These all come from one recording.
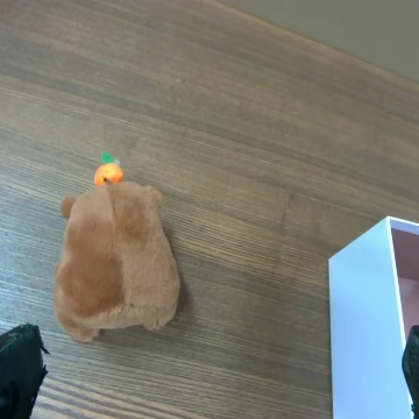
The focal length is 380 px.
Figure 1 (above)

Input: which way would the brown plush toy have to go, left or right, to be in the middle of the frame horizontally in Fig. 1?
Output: right
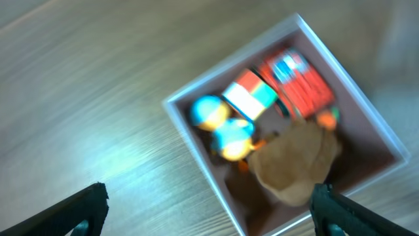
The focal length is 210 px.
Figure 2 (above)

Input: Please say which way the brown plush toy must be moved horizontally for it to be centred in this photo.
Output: left
